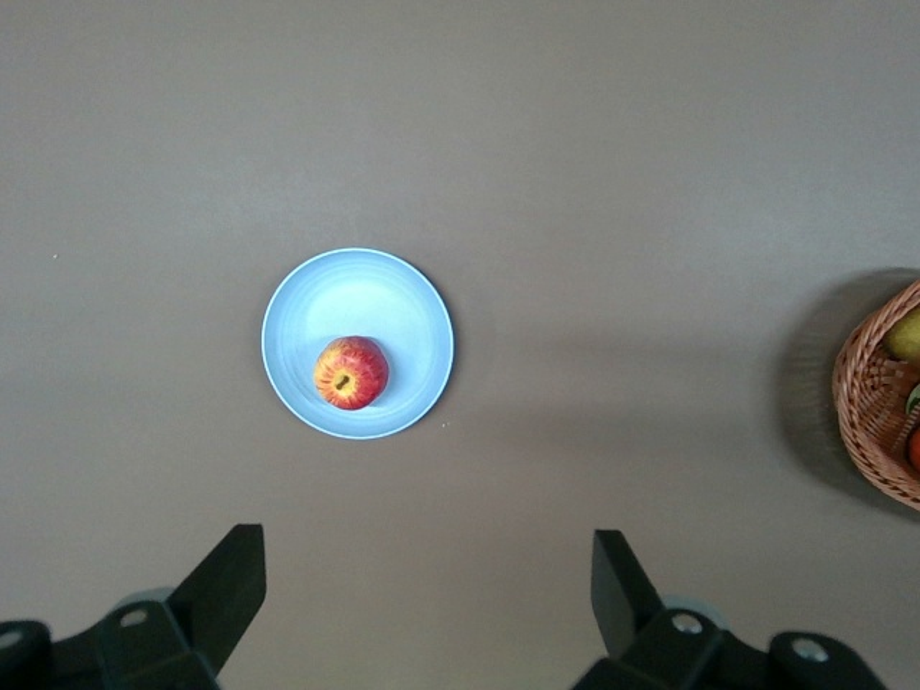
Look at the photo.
What gripper opening do I need for the apple near [352, 370]?
A. 2.9 inches
B. 5.3 inches
C. 1.5 inches
A.
How wide is the blue plate, so I know how far to open the claw?
A. 14.4 inches
B. 26.6 inches
C. 7.8 inches
D. 49.0 inches
C.
